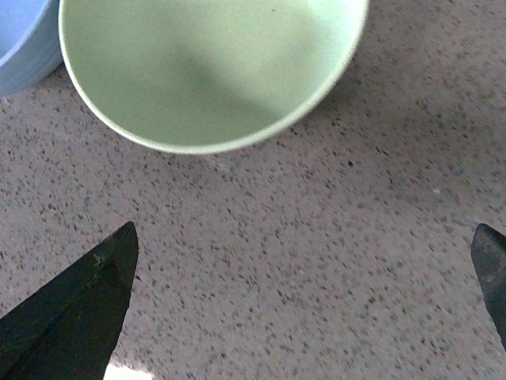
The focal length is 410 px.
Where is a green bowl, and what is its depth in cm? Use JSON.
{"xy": [213, 10], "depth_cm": 22.4}
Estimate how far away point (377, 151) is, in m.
0.200
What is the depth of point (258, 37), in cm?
21.9
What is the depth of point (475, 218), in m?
0.186
